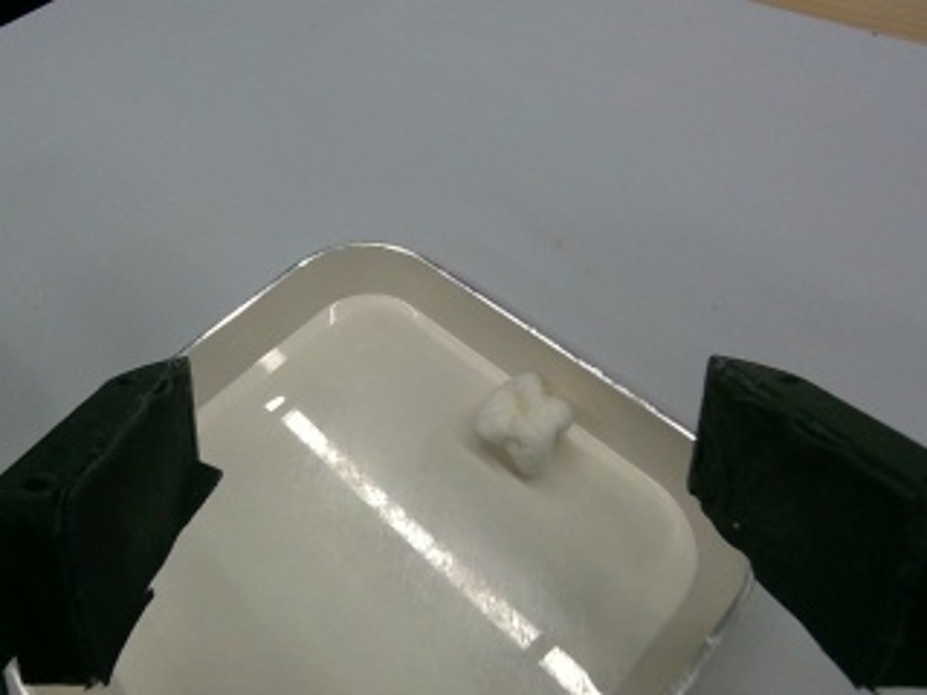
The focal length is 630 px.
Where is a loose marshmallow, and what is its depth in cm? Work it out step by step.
Location: (522, 421)
Edge pixels: (493, 392), (551, 449)
Apparent size = √((551 − 493)² + (449 − 392)²) = 81 px
Actual size ≈ 2.1 cm
Depth = focal length × actual size ÷ apparent size = 630 × 2.1 ÷ 81 = 16.3 cm
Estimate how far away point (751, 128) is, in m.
0.24
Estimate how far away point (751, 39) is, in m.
0.27
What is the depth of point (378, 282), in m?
0.21
